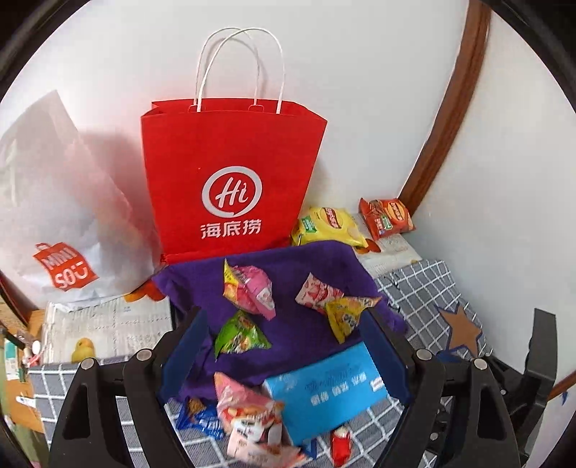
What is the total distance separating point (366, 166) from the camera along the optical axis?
499 mm

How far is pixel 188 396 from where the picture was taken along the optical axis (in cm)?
20.7

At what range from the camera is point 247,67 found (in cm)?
23.9

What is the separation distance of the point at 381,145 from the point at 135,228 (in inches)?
21.58

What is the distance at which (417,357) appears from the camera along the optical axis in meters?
0.066

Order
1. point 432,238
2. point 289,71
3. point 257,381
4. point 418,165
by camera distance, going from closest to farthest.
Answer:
point 257,381
point 289,71
point 418,165
point 432,238

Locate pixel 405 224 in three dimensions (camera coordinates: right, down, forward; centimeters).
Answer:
(35.8, -7.7, 58.6)

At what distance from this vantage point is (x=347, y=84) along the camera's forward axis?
1.025 ft

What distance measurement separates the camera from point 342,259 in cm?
42.2

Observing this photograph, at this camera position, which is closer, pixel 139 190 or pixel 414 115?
pixel 139 190

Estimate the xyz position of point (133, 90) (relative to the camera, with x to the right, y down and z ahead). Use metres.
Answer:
(-0.210, -0.222, 0.188)

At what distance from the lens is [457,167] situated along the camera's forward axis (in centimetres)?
46.3

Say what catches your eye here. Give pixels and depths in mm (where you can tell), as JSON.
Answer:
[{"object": "yellow triangular packet", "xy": [347, 315], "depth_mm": 314}, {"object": "white plastic shopping bag", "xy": [54, 202]}, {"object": "pink crumpled snack packet", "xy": [252, 290], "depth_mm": 294}, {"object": "pink-white triangular packet", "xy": [317, 293], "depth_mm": 357}, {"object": "green triangular snack packet", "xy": [239, 335], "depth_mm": 257}, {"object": "purple fleece cloth", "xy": [288, 259], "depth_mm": 407}]

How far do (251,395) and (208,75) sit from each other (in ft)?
1.356

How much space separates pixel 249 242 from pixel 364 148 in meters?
0.342

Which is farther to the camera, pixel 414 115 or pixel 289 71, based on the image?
pixel 414 115

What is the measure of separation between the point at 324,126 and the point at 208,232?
226 millimetres

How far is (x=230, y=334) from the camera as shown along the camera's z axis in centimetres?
25.1
